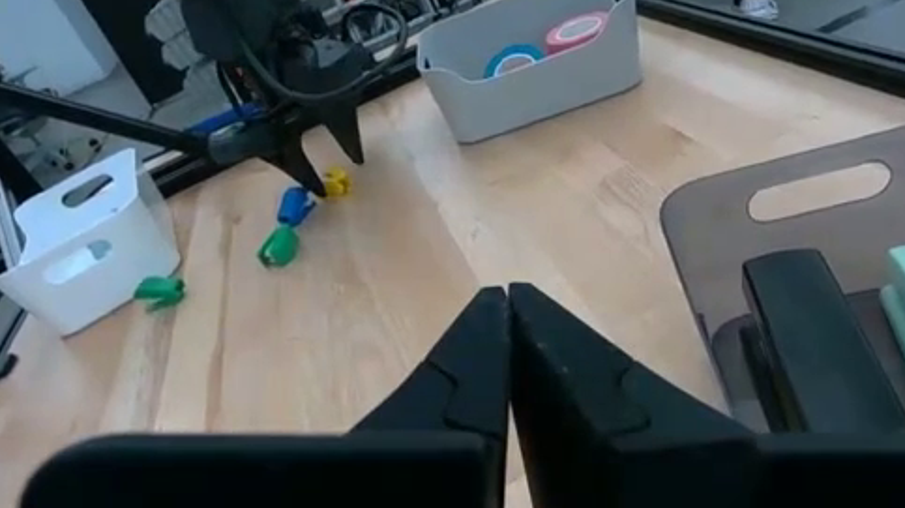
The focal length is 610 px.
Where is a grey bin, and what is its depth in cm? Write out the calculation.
Location: (493, 105)
Opposite edges: (429, 89), (635, 18)
Span in the image = √((635 - 429)² + (89 - 18)²) = 218 px
Physical span ≈ 18.1 cm
Distance = focal length · physical span / span in the image = 610 · 18.1 / 218 = 50.6 cm
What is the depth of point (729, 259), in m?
0.27
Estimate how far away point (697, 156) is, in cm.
41.9
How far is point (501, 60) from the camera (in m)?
0.56
